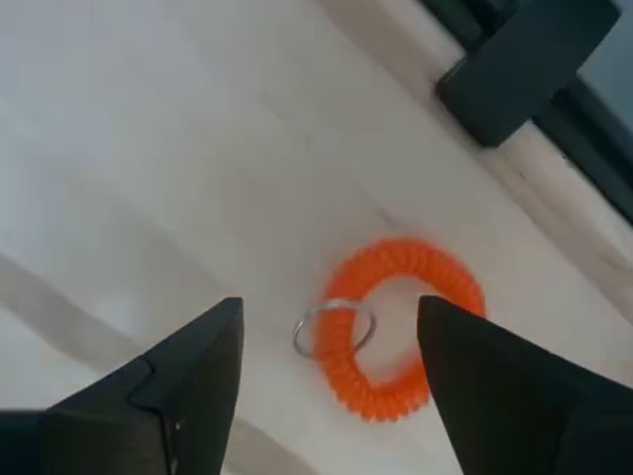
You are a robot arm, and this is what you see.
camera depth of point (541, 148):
14.9 cm.
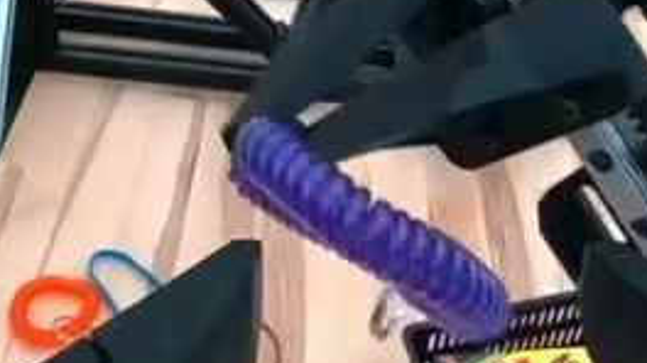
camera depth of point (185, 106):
65.4 cm.
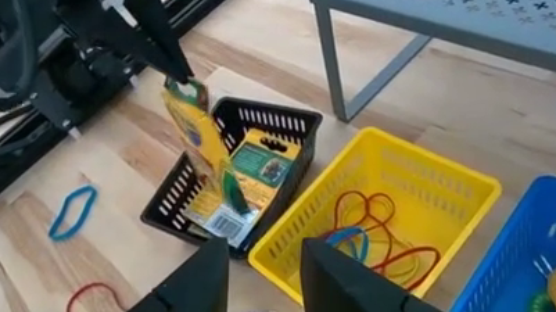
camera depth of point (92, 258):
43.9 cm.
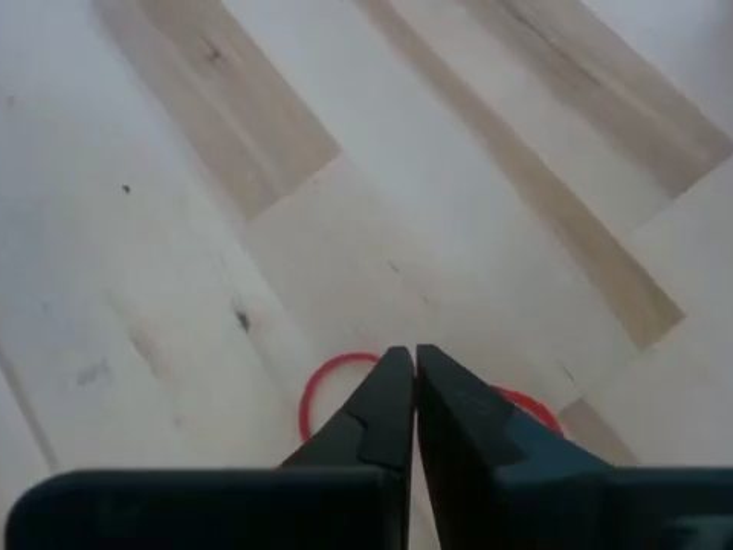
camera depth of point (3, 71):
19.0 cm.
